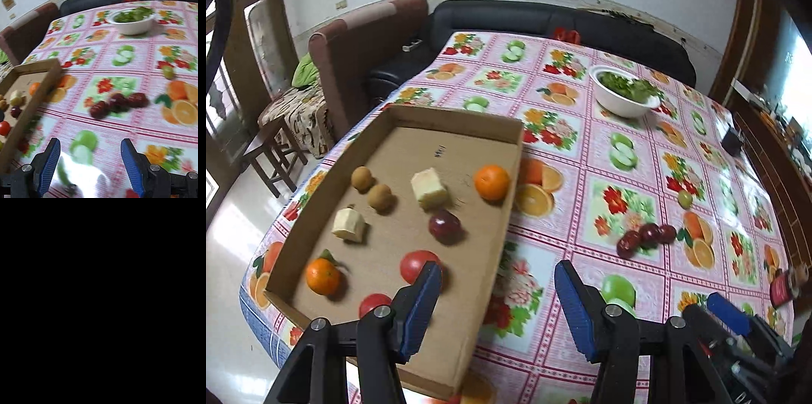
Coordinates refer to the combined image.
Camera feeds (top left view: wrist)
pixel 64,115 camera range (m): 0.241
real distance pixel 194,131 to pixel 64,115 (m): 0.214
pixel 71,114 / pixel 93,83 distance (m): 0.080
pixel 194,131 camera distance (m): 0.152
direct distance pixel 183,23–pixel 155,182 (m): 0.484
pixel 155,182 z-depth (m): 0.064
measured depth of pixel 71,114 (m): 0.239
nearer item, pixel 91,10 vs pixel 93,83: pixel 93,83
